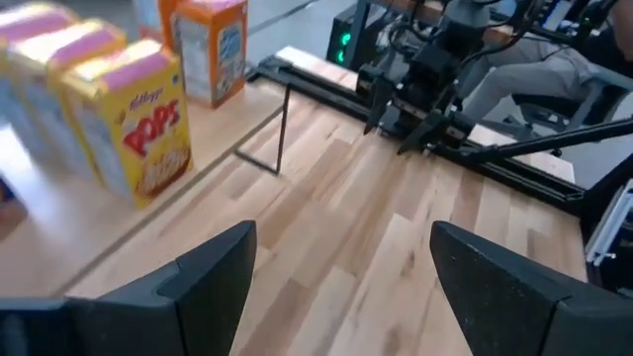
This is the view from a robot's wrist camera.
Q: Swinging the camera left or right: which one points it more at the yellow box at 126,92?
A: left
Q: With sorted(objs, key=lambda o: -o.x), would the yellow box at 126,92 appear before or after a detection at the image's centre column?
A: after
